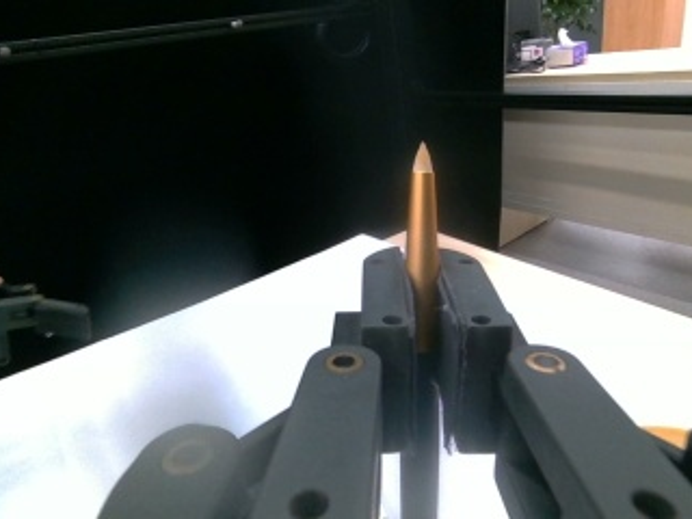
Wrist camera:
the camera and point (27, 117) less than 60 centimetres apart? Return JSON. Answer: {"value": false}
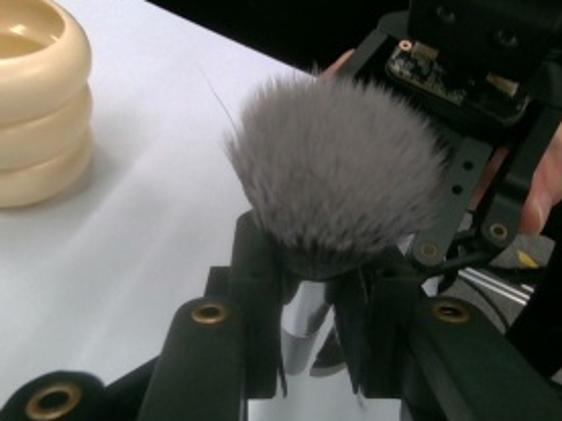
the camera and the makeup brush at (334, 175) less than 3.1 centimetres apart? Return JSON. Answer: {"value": false}
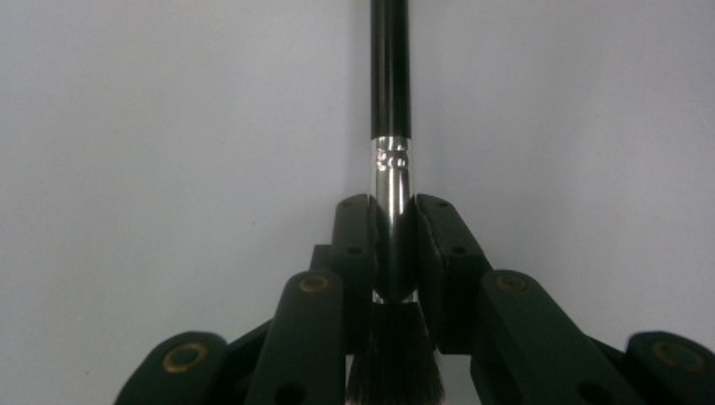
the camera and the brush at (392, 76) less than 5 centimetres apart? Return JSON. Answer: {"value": false}
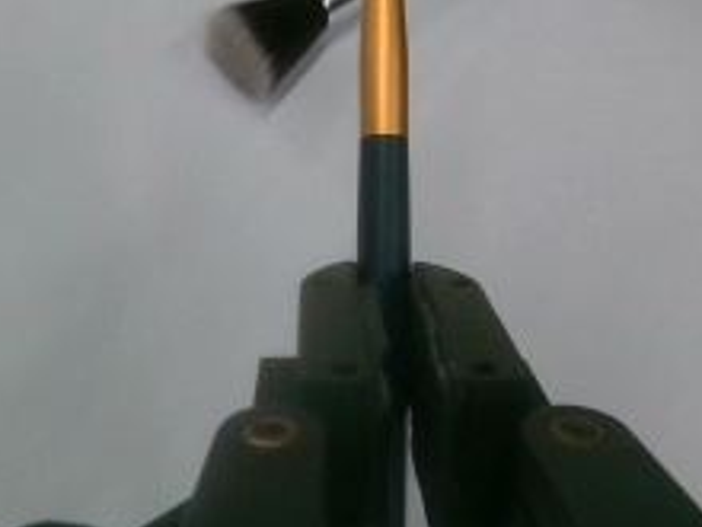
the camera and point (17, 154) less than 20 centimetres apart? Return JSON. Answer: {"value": true}
